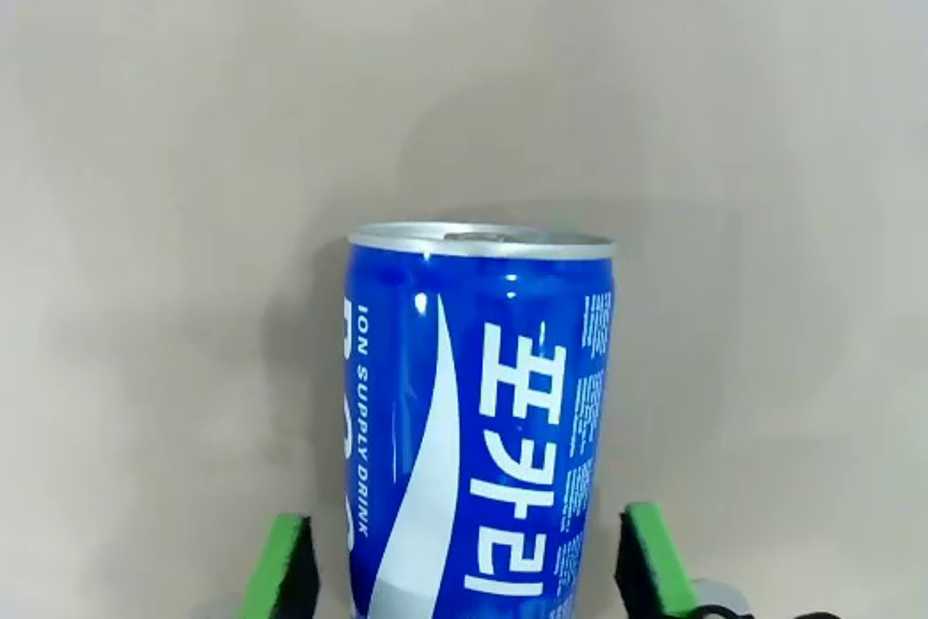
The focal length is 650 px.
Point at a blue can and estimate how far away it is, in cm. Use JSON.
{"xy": [478, 323], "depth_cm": 9.8}
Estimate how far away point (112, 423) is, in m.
0.16
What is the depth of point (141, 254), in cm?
14.5
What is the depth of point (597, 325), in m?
0.11
